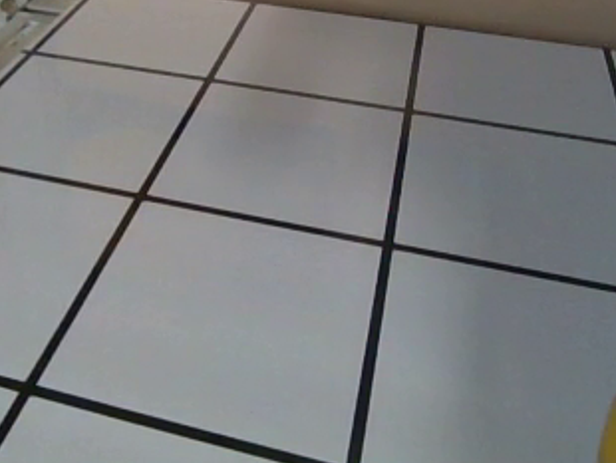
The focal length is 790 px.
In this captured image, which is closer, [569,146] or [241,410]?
[241,410]

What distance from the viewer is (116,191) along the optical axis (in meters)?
0.316

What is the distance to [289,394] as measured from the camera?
24.9 cm

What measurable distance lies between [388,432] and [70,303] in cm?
11.2

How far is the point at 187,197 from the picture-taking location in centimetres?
31.7

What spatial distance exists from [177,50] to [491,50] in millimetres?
171

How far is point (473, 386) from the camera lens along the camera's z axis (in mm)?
259

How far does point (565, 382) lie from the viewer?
26.4cm

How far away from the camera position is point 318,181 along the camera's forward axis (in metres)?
0.333

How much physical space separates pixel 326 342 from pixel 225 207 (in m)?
0.077

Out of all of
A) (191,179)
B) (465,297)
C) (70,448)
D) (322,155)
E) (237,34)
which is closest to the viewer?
(70,448)

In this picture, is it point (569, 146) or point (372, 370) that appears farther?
point (569, 146)

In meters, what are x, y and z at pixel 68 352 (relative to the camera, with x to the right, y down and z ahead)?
(-0.077, 0.039, 0.251)

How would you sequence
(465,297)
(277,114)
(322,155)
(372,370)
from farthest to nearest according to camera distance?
(277,114), (322,155), (465,297), (372,370)

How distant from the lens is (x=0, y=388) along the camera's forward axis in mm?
237

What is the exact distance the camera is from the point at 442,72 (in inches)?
16.27

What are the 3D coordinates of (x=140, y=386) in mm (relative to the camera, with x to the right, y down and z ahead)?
(-52, 48, 244)

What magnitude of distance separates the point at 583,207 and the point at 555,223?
18 millimetres

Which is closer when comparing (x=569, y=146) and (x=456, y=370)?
(x=456, y=370)

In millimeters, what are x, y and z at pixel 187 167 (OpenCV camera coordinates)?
(-52, -27, 332)

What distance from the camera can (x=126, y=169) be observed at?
1.073ft

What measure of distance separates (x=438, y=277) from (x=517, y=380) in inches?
1.88

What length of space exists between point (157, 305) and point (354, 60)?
0.659 feet
